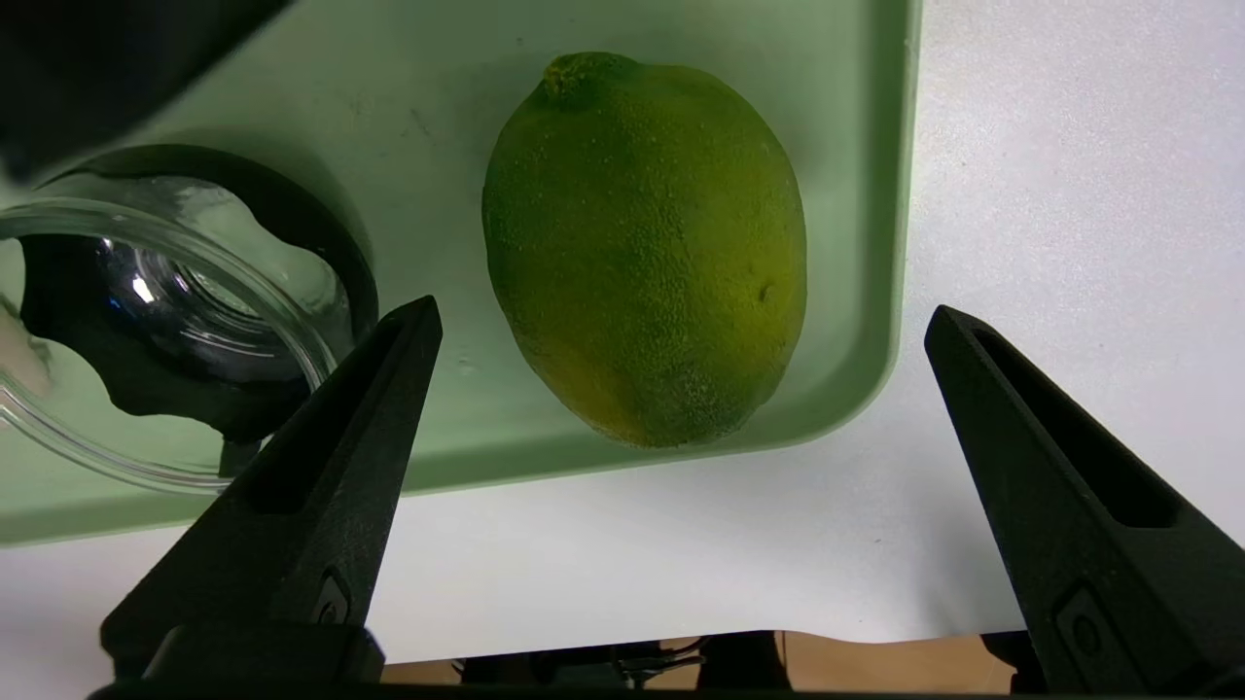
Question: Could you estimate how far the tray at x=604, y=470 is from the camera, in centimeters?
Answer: 20.9 centimeters.

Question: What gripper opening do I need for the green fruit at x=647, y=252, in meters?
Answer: 0.058 meters.

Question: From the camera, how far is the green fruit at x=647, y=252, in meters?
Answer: 0.100 meters.

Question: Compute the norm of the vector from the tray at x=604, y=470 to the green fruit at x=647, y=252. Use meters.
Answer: 0.123 meters.

